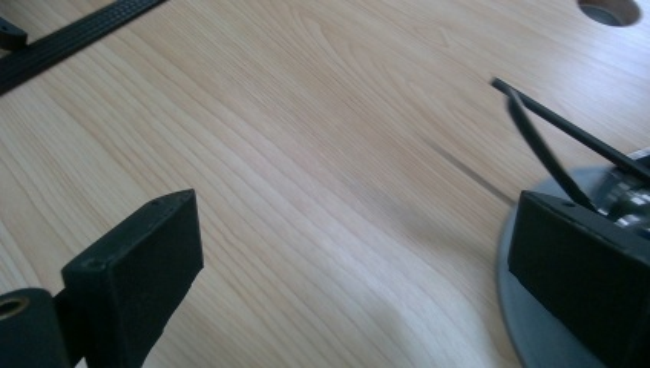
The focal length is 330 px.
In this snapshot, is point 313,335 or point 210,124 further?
point 210,124

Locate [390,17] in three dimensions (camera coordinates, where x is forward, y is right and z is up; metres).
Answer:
(0.267, 0.054, 0.135)

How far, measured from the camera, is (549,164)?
12.1 cm

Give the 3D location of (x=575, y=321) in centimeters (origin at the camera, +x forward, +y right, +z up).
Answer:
(7.1, 5.4, -2.9)

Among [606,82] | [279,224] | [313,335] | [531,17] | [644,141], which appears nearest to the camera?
[313,335]

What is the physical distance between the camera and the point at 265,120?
0.220 m

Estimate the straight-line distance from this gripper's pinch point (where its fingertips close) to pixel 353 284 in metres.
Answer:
0.075

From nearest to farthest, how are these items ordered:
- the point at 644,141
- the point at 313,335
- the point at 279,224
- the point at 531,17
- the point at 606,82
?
1. the point at 313,335
2. the point at 279,224
3. the point at 644,141
4. the point at 606,82
5. the point at 531,17

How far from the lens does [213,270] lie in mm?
176

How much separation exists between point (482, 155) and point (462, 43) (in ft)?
0.333

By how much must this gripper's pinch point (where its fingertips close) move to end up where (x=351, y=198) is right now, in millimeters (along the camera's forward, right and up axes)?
(83, 7, 0)

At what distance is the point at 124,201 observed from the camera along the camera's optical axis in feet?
0.635

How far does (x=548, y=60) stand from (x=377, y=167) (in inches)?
6.47

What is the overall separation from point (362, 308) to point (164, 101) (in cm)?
18.5

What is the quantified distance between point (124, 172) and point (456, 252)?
0.655ft

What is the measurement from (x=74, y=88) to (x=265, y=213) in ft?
0.557

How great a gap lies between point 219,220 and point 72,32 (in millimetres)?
200

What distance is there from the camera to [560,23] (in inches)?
10.46

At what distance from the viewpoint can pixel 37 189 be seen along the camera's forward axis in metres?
0.197

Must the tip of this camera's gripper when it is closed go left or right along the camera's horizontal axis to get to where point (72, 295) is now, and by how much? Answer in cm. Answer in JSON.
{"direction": "left", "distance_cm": 5.1}

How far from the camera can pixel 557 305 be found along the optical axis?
7.5cm

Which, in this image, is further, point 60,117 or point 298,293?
point 60,117

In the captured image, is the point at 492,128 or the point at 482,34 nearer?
the point at 492,128

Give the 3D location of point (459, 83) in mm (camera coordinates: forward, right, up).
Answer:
(236, 96, 72)

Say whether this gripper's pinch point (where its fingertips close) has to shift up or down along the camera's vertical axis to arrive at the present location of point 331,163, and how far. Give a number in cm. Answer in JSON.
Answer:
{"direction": "up", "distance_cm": 2.1}

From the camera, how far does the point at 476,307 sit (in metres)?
0.168

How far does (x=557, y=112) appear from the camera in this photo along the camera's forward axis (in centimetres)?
22.5
